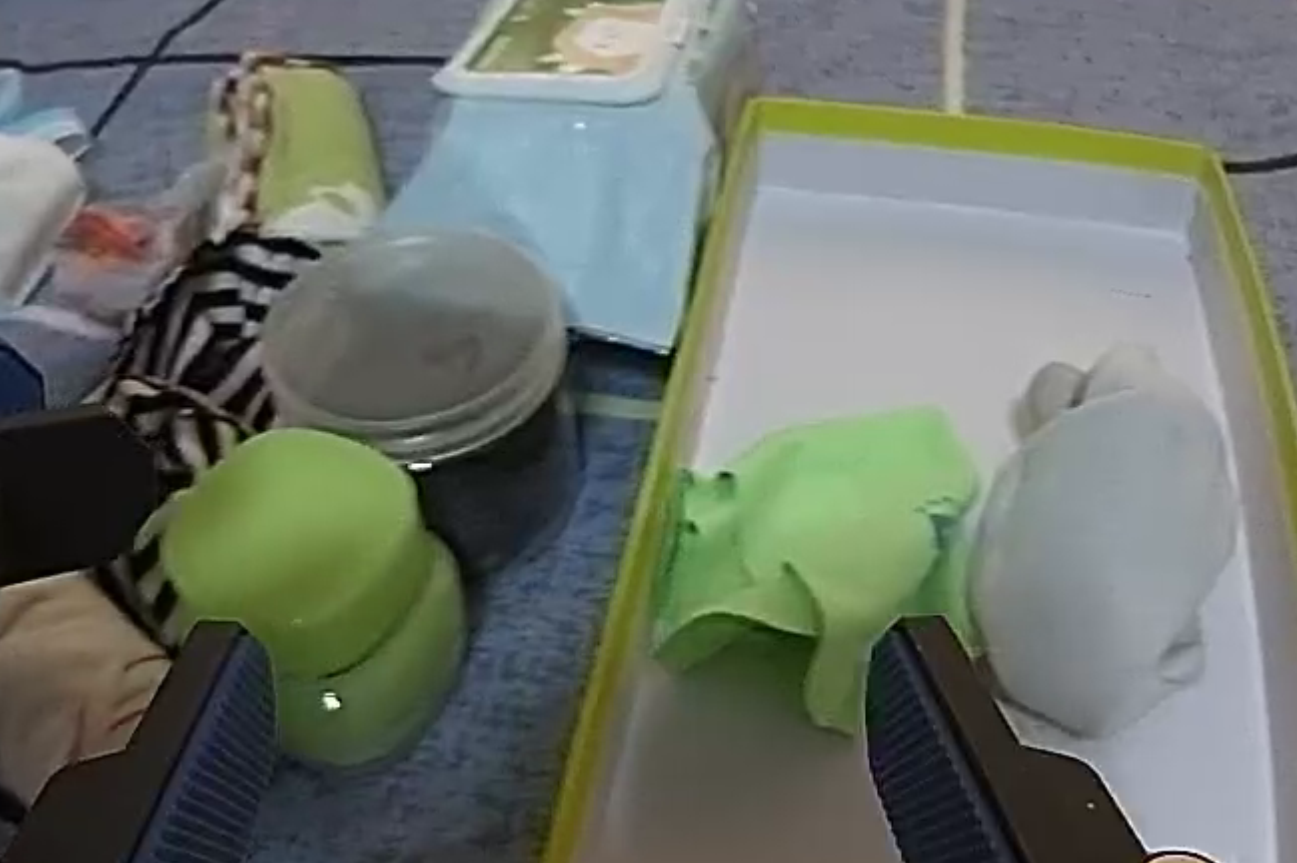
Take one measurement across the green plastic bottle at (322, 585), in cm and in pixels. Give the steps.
Real size ≈ 7.0 cm
Edge pixels: (216, 466), (436, 714)
Size in pixels = sqrt((436 - 216)^2 + (714 - 466)^2) = 332 px
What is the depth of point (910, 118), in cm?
37.3
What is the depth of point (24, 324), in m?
0.383
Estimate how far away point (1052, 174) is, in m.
0.369
